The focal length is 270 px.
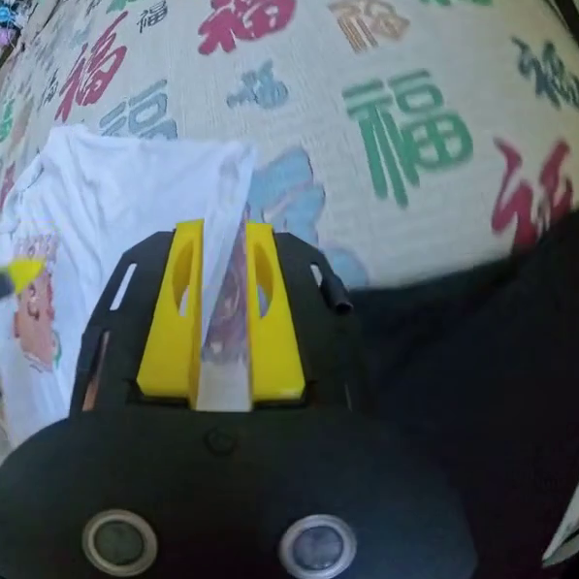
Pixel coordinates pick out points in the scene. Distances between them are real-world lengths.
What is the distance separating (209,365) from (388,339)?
13.3 cm

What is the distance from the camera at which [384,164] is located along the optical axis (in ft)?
0.533

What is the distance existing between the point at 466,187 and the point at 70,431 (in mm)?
213

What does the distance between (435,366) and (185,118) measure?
26.1 centimetres

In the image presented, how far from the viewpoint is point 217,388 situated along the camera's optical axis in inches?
7.97

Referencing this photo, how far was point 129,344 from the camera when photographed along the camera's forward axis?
65 millimetres

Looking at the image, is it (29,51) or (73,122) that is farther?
(29,51)

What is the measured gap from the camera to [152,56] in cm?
20.4

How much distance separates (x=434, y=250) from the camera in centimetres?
16.0

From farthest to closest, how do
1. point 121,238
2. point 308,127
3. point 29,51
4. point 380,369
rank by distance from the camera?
1. point 29,51
2. point 121,238
3. point 308,127
4. point 380,369

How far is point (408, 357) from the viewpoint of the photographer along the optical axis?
0.134 metres

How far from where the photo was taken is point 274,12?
0.546 ft

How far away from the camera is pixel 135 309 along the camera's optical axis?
0.238 ft

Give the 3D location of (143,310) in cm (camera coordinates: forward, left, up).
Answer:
(7.3, 4.3, -0.8)

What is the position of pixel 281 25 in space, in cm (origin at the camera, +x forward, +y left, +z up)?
(16.7, -0.7, 22.8)

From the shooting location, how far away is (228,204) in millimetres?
190

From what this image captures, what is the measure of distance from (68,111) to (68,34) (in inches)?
12.56

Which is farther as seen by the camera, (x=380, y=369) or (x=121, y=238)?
(x=121, y=238)

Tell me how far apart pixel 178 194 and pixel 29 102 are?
0.595 metres

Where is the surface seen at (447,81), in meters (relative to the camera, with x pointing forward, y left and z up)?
(0.144, -0.125, 0.137)

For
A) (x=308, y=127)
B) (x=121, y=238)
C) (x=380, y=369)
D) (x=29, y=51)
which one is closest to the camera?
(x=380, y=369)

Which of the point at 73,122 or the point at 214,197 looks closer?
the point at 214,197

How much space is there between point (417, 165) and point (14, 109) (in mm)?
918
